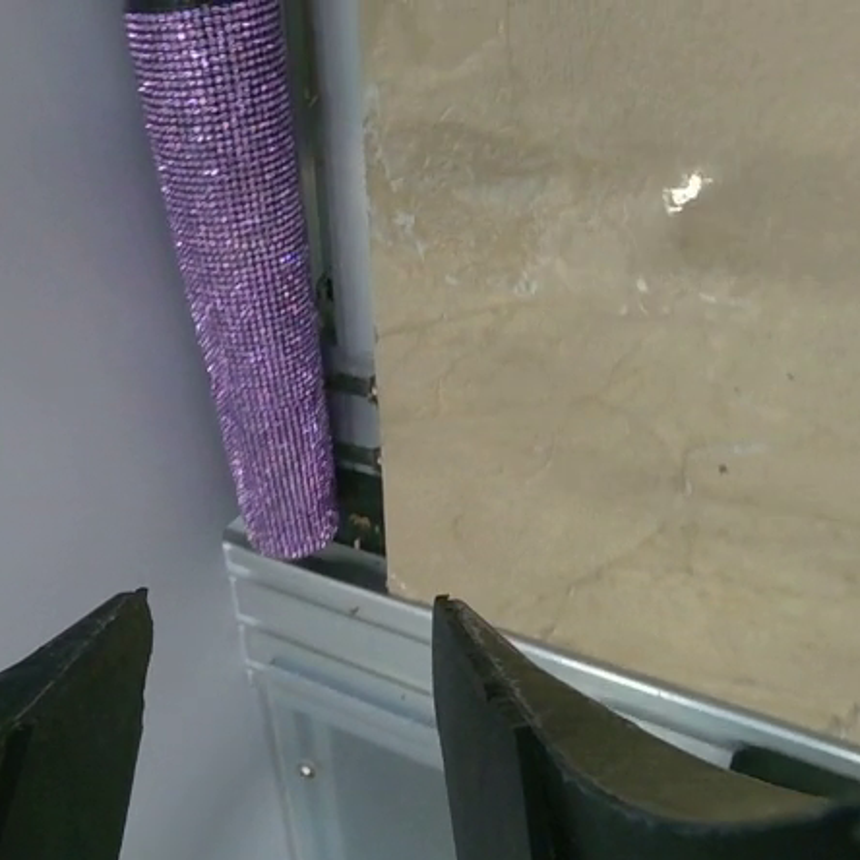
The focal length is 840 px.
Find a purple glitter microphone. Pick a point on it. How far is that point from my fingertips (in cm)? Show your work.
Where the fingertips would meet: at (289, 609), depth ≈ 14.8 cm
Purple glitter microphone: at (210, 53), depth ≈ 20.0 cm
Ahead = object depth - fingertip depth = 20.0 - 14.8 = 5.2 cm
Right of the fingertips ≈ -2.2 cm
Down from the fingertips ≈ -12.6 cm
Straight-line distance = √(ahead² + right² + down²) = √(5.2² + (-2.2)² + (-12.6)²) = 13.8 cm
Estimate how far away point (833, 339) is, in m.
0.19
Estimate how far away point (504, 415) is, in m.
0.24
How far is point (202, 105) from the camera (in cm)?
20.7
